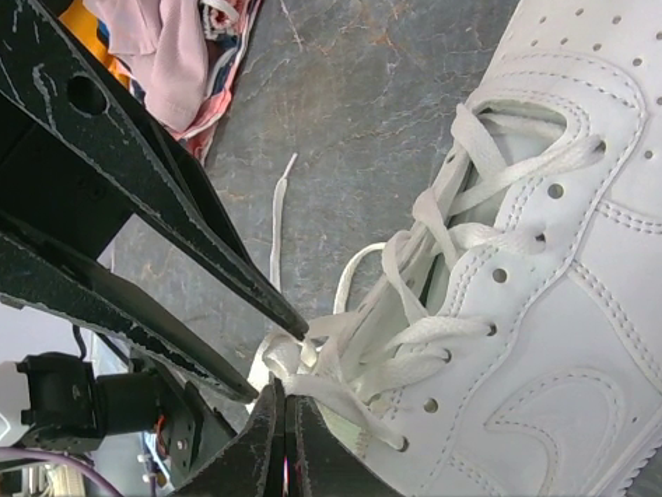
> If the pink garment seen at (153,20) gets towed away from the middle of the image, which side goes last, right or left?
right
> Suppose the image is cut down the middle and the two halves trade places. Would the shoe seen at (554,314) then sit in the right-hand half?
no
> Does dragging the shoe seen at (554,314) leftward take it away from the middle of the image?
no
